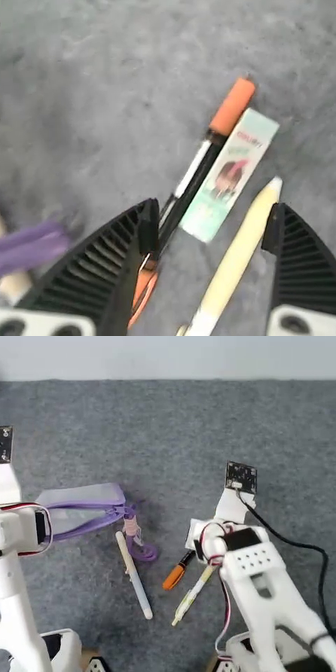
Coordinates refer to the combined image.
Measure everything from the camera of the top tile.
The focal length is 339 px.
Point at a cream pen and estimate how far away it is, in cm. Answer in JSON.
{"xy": [239, 257], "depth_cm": 15.6}
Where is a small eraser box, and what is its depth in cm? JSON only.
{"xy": [230, 174], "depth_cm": 15.0}
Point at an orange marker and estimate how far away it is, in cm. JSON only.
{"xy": [200, 160], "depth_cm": 15.8}
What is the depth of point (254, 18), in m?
0.162
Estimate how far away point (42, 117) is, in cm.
18.6
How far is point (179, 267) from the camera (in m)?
0.171
